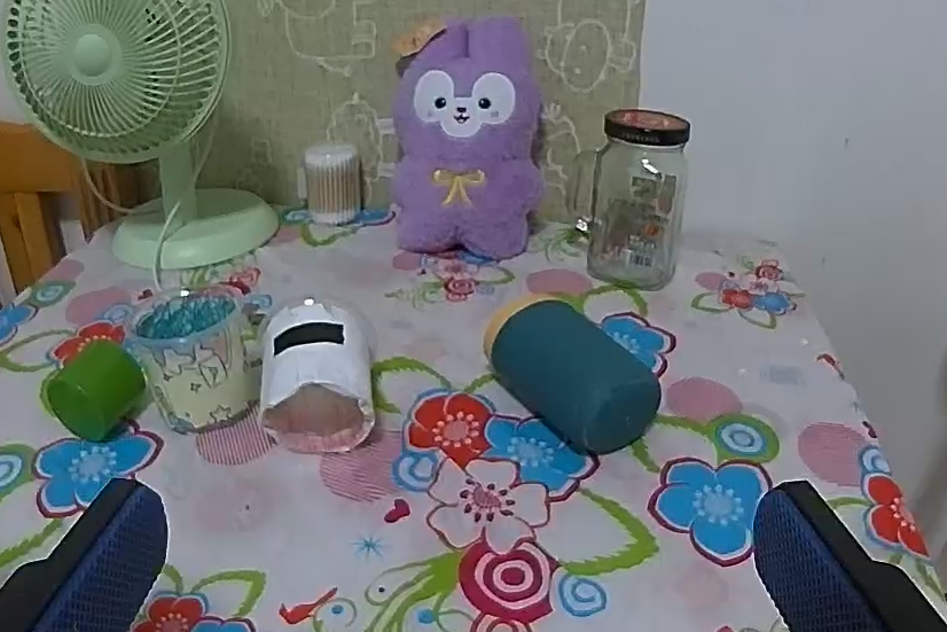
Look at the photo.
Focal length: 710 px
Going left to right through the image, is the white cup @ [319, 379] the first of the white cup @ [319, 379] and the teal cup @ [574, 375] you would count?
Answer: yes
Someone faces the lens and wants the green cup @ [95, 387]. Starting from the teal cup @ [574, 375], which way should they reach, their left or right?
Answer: right
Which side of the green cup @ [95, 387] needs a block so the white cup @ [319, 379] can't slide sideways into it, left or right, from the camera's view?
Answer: right
